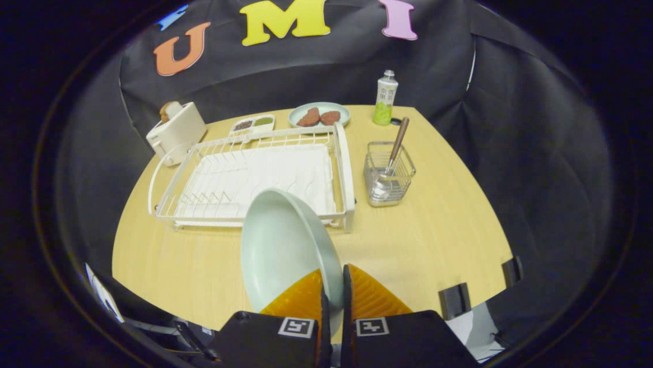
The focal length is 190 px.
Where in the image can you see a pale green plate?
(283,244)

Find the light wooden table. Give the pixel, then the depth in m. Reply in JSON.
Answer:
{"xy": [442, 230], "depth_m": 0.295}

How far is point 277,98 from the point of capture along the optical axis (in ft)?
2.30

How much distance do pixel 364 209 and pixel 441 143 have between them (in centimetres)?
38.0

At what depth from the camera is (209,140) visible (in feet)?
1.90

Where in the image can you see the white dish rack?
(341, 172)

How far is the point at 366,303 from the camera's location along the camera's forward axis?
79 mm

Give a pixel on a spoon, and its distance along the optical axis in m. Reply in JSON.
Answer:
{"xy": [395, 145], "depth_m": 0.317}

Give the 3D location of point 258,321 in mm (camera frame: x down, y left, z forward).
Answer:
(69, 32, 56)

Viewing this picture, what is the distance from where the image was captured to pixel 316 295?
0.09m

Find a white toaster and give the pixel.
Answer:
(176, 133)

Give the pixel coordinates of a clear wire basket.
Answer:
(389,178)

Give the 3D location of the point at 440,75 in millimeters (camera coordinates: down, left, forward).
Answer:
(-602, -519, 602)

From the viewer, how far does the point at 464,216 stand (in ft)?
1.01

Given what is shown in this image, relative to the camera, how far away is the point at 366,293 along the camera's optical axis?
3.57 inches

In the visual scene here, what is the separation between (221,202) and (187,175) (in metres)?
0.22

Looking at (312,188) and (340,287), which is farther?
(312,188)

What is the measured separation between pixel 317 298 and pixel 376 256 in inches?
8.45

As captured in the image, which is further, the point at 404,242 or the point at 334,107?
the point at 334,107

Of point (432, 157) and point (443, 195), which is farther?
point (432, 157)

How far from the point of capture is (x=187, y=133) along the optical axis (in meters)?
0.46

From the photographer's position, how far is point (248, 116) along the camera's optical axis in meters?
0.70

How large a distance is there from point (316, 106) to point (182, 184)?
0.55 m
